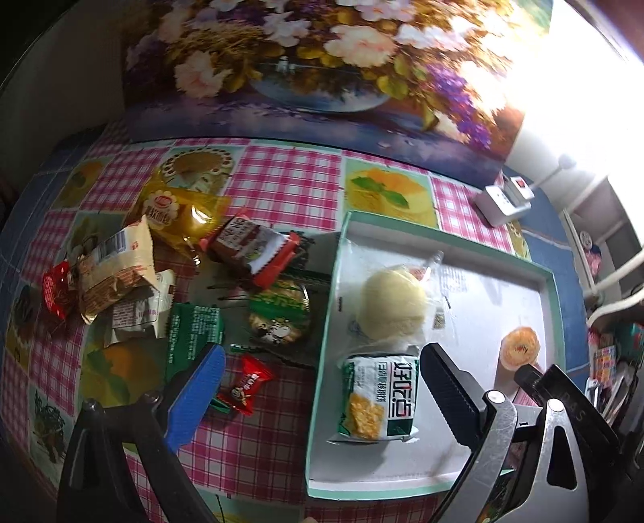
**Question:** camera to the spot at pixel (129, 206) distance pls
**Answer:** about 22 centimeters

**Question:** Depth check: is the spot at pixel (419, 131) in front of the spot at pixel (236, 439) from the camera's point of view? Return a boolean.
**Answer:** false

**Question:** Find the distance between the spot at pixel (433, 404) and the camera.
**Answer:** about 17 centimeters

